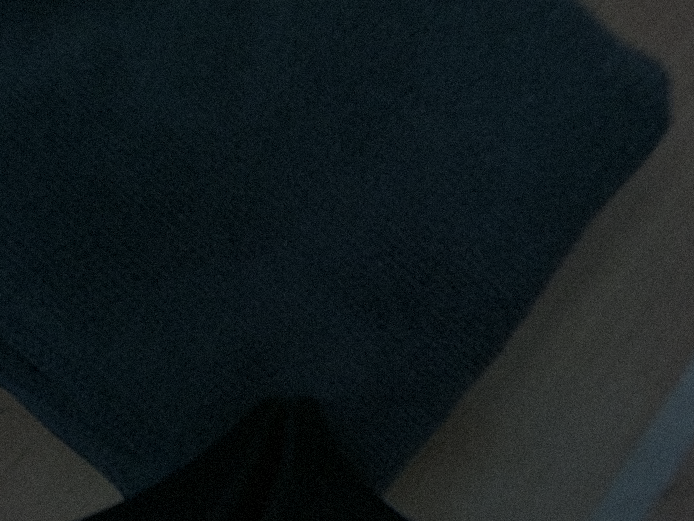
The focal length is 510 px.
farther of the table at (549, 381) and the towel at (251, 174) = table
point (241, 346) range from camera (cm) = 12.4
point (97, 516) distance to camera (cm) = 5.9
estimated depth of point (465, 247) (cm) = 12.6
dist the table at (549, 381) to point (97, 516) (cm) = 13.3
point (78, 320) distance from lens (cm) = 12.4
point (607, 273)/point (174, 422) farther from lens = point (607, 273)
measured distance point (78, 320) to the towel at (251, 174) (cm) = 5.7
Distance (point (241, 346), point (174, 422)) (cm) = 2.4
